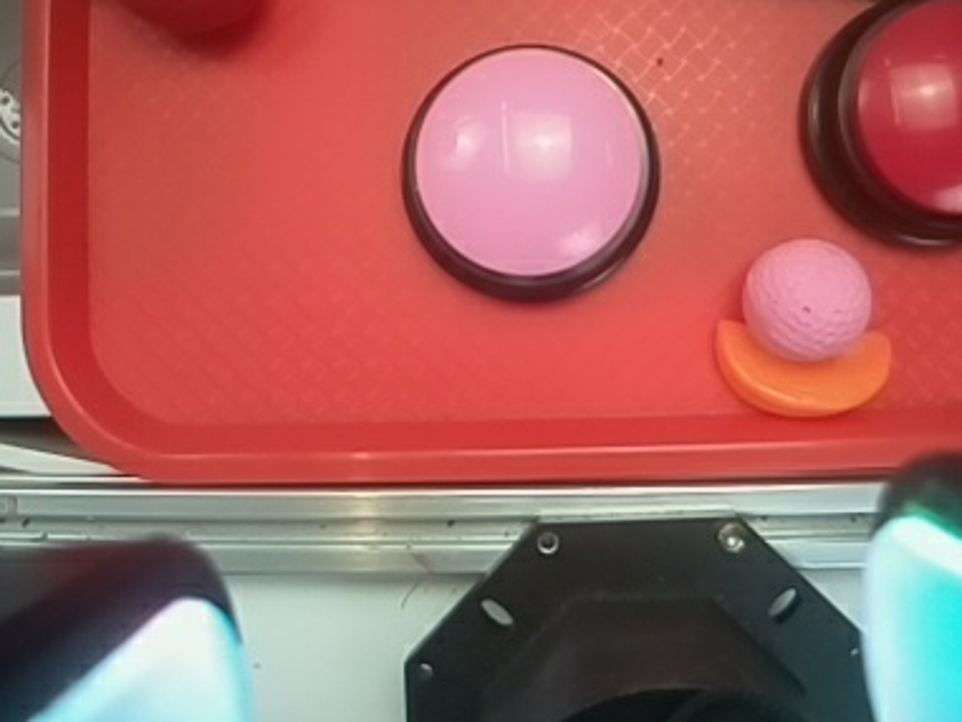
Which way should a wrist camera swing, right or left, to re-center its view from the pink button at x=528, y=170 to the orange wedge?
A) right
B) left
A) right
Is the orange wedge's pixel x-coordinate less than half the image width?
A) yes
B) no
B) no
After turning this image 90 degrees to the right, is the red button at x=950, y=112 in the bottom or top half?
A) bottom
B) top
A) bottom
Starting a slow upward pan at the bottom of the picture, which would a viewer see before the other: the pink button at x=528, y=170 or the orange wedge?
A) the orange wedge
B) the pink button
A) the orange wedge
If the red button at x=950, y=112 were turned to face the pink button at x=528, y=170, would it be facing to the left or right in the photo?
A) right
B) left
B) left
